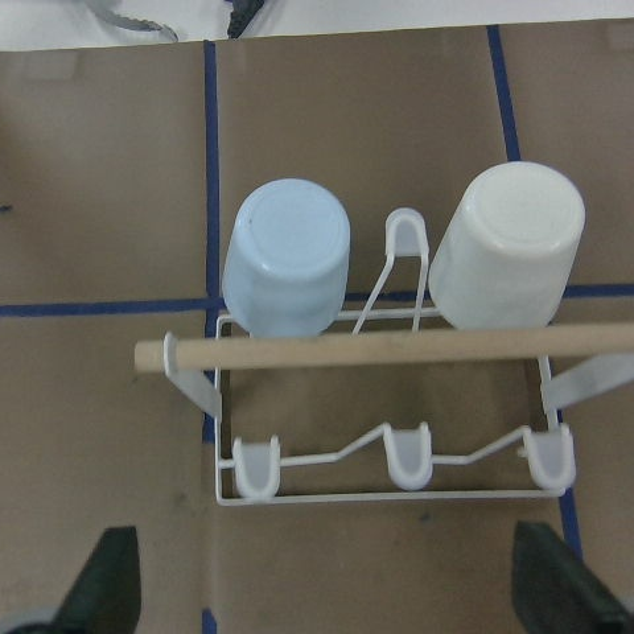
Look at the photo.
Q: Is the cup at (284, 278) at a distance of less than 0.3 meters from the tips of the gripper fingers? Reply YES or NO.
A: YES
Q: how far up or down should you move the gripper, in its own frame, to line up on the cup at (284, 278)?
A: 0.065 meters up
